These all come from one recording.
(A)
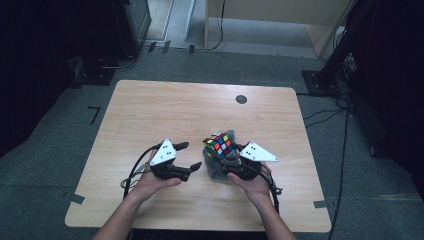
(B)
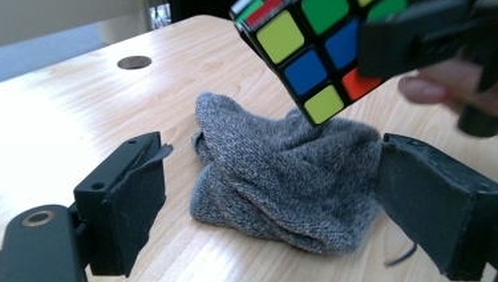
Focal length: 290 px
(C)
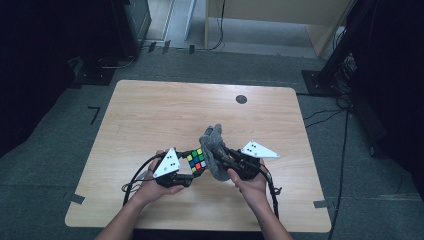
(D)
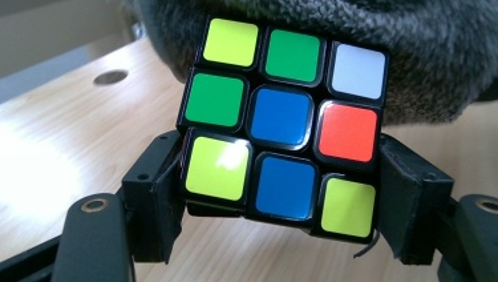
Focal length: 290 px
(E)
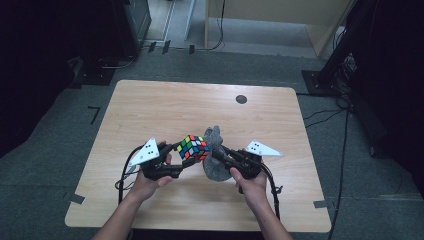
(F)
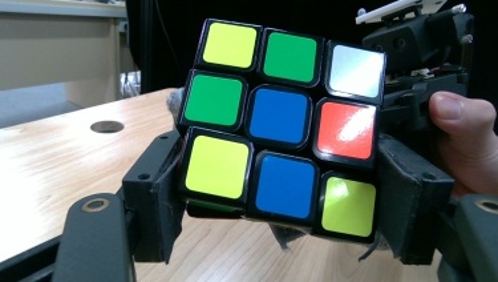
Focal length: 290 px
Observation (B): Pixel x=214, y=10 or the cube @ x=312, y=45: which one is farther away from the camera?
pixel x=214, y=10
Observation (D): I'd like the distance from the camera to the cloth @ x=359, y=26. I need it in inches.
about 3.4 inches
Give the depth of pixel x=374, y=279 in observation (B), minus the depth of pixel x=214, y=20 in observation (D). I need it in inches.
4.0 inches
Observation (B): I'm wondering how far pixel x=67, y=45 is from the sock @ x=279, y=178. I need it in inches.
about 88.2 inches
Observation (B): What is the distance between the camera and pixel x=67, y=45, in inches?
about 76.0 inches
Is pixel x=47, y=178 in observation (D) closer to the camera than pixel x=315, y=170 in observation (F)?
no
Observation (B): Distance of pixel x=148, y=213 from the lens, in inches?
about 3.4 inches
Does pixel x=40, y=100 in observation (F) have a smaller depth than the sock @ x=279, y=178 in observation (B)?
no
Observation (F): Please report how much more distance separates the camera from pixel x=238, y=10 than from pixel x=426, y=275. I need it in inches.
about 39.5 inches
